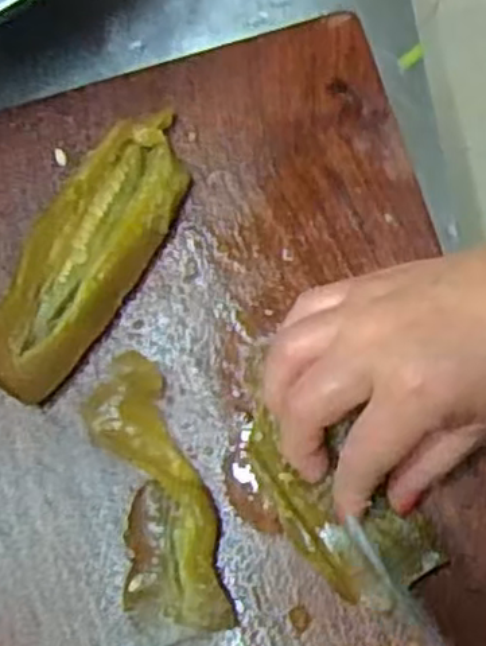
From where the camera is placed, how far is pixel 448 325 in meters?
0.350

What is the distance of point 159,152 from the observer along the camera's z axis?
43.7 centimetres

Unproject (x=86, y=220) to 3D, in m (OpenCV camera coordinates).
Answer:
(-0.072, -0.048, 0.428)

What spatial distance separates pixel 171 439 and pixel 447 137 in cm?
104.5

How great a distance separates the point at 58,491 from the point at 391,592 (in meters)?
0.154

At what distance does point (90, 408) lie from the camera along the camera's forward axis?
1.387 feet

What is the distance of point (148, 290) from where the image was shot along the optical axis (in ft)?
1.412

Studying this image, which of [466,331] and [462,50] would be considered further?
[462,50]

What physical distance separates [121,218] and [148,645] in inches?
7.44

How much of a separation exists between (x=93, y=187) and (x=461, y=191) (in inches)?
39.22

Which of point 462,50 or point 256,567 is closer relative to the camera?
point 256,567

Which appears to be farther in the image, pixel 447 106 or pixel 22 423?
pixel 447 106

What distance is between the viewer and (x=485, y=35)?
135.2 centimetres

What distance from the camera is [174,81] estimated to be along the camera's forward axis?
45.2 centimetres

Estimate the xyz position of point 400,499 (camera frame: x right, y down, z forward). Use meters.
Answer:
(0.068, 0.076, 0.392)

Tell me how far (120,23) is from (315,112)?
0.133 m

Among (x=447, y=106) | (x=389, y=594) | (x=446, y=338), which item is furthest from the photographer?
(x=447, y=106)

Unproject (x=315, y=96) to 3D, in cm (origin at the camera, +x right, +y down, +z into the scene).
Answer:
(3.6, -11.1, 44.4)

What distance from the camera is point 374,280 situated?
1.265 ft

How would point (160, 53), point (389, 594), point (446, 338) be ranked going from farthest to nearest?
1. point (160, 53)
2. point (389, 594)
3. point (446, 338)

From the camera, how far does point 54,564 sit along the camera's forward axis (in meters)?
0.413

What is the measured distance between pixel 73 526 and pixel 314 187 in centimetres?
19.1

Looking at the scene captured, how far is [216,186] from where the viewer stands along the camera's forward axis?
0.437 metres
